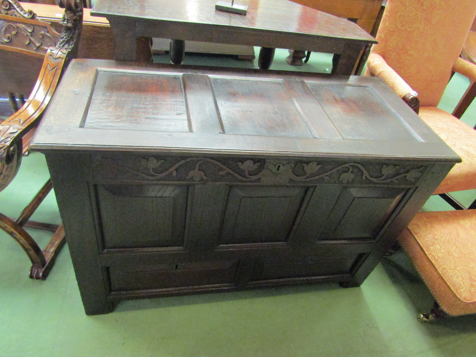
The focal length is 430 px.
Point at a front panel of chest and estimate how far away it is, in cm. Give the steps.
Position in the image: (244, 201)
Edge pixels: (94, 204), (409, 196)
Apparent span = sqrt((409 - 94)**2 + (204 - 196)**2) = 315 px
True span ~ 94.7 cm
Depth = focal length * true span / apparent span = 430 * 94.7 / 315 = 129.3 cm
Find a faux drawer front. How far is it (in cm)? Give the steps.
Position in the image: (173, 275)
Edge pixels: (111, 279), (235, 271)
Apparent span = sqrt((235 - 111)**2 + (279 - 271)**2) = 124 px
True span ~ 43.8 cm
Depth = focal length * true span / apparent span = 430 * 43.8 / 124 = 151.9 cm
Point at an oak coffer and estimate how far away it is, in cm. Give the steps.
Position in the image: (231, 176)
Edge pixels: (54, 179), (457, 159)
Apparent span = sqrt((457 - 54)**2 + (179 - 159)**2) = 403 px
True span ~ 123.2 cm
Depth = focal length * true span / apparent span = 430 * 123.2 / 403 = 131.5 cm
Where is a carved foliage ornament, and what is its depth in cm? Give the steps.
Position in the image: (253, 173)
Edge pixels: (94, 166), (420, 175)
Apparent span = sqrt((420 - 94)**2 + (175 - 166)**2) = 326 px
True span ~ 92.4 cm
Depth = focal length * true span / apparent span = 430 * 92.4 / 326 = 121.9 cm
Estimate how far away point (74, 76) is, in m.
1.30
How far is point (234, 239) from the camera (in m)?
1.42
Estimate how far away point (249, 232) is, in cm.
141.1
